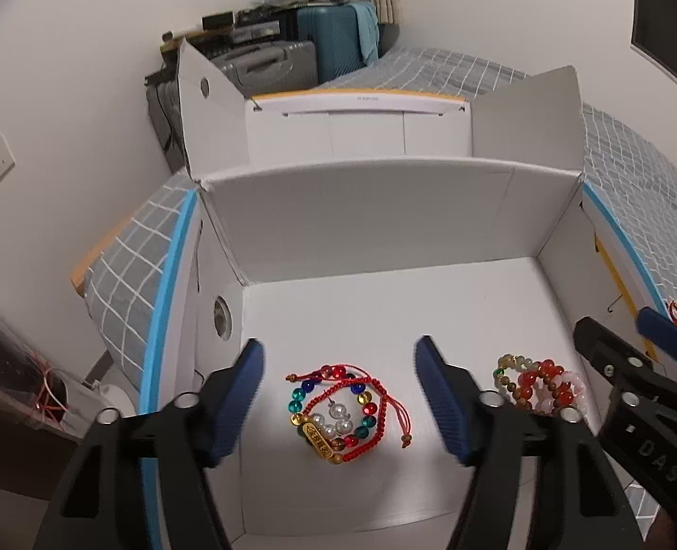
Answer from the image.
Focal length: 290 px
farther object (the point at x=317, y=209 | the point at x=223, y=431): the point at x=317, y=209
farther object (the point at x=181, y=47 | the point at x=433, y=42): the point at x=433, y=42
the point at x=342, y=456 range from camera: 175 millimeters
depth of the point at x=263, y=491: 165 millimeters
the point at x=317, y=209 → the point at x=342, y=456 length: 179 millimeters
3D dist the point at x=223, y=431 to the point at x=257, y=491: 151 millimeters
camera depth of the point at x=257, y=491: 164 millimeters
